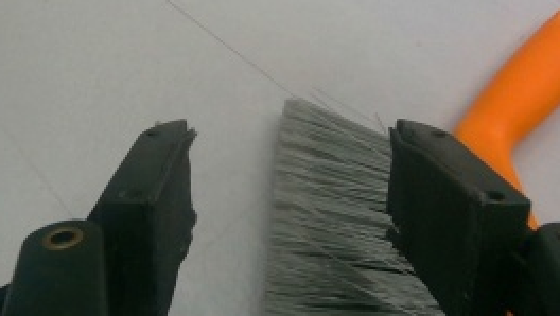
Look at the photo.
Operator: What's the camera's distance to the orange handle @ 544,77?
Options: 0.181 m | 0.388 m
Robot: 0.181 m
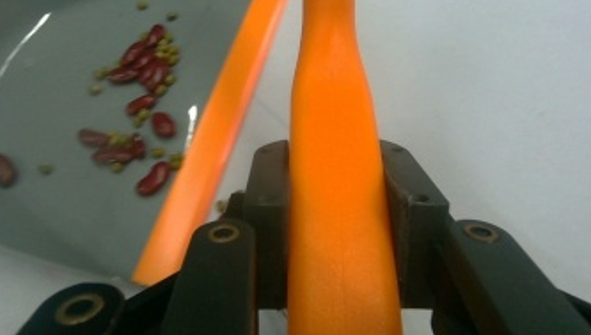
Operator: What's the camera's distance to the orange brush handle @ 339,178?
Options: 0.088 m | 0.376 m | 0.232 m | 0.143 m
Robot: 0.088 m
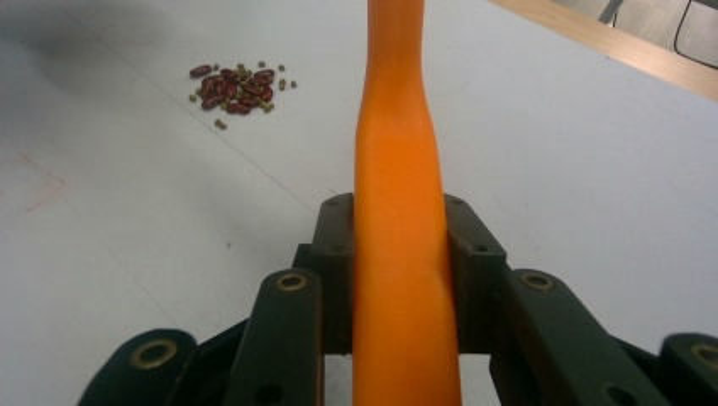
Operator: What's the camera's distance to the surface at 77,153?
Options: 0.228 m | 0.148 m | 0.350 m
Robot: 0.228 m
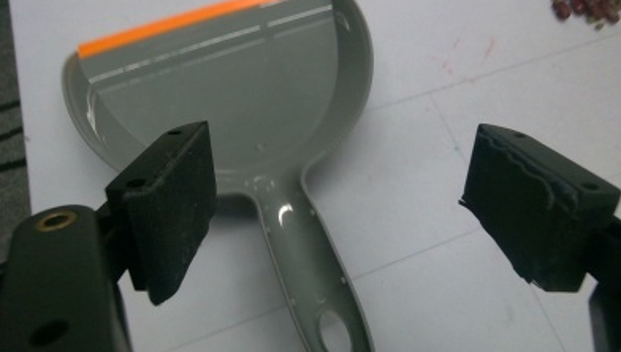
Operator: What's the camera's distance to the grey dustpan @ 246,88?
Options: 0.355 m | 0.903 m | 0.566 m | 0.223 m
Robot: 0.223 m
